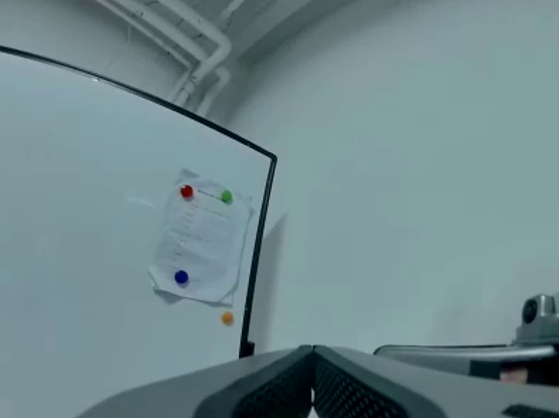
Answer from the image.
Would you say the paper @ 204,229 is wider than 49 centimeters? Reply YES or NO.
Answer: NO.
